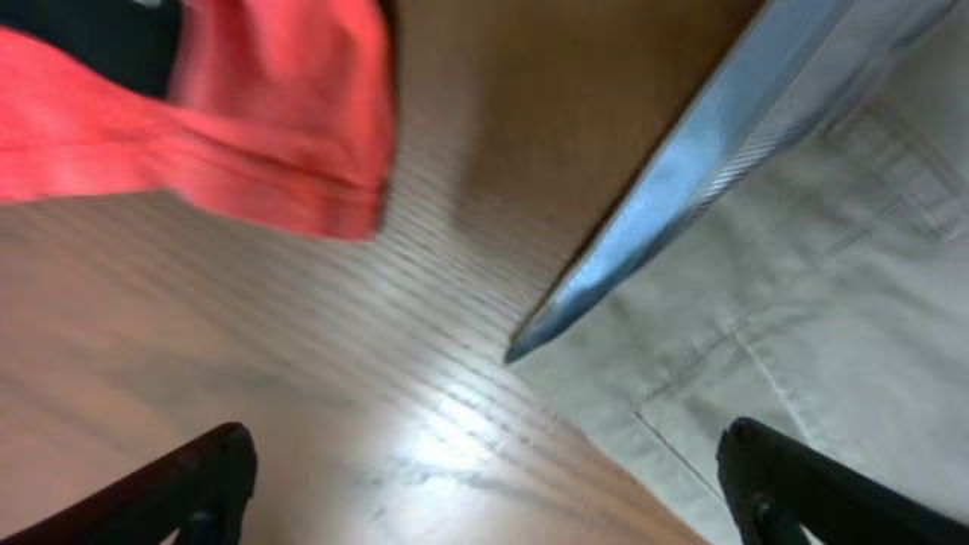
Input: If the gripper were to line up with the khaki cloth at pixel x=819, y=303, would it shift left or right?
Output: Should be right.
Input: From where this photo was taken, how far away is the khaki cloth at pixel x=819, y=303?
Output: It's about 16.0 cm away.
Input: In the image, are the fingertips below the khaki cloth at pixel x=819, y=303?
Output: Yes.
